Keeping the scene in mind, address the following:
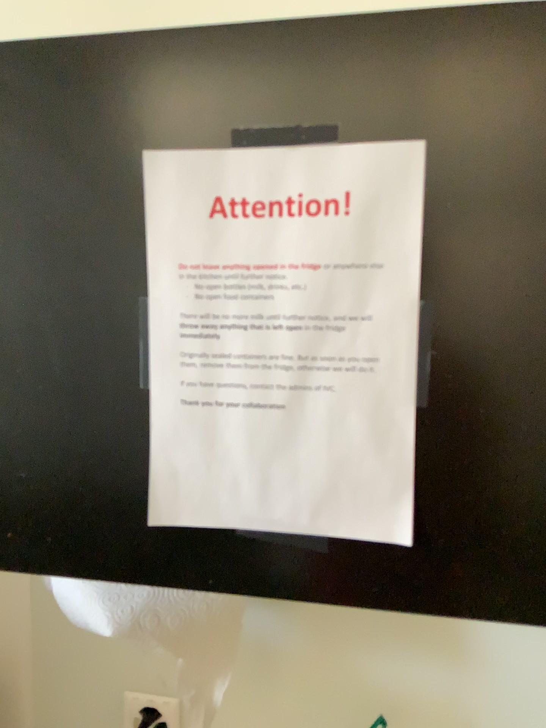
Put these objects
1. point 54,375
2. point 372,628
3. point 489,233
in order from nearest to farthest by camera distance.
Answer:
point 489,233 → point 54,375 → point 372,628

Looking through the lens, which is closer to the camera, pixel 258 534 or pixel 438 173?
pixel 438 173

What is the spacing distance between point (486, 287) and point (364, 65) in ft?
0.60

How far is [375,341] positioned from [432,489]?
0.12 m

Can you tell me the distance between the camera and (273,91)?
446 mm

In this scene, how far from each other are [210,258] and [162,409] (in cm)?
13

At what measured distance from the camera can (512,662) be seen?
0.80 m

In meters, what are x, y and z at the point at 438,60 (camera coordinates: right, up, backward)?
(0.12, 0.21, -0.42)

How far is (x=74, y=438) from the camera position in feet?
1.66

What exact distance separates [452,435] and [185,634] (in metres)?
0.43

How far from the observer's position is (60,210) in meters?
0.49

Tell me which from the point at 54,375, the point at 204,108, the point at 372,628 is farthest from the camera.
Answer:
the point at 372,628

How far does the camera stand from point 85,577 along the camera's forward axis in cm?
56

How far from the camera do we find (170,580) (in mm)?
504

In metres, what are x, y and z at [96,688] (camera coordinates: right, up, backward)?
(-0.27, -0.51, -0.92)

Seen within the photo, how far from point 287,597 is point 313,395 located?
18 cm

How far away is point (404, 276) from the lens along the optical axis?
1.44ft

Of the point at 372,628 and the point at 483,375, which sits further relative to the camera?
the point at 372,628

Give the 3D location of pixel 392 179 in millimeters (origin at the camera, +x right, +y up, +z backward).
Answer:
(88, 129, -435)

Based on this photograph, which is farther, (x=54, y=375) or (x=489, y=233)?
(x=54, y=375)

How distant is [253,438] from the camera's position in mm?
476

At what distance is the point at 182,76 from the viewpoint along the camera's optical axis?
46cm

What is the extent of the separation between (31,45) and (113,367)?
0.88ft
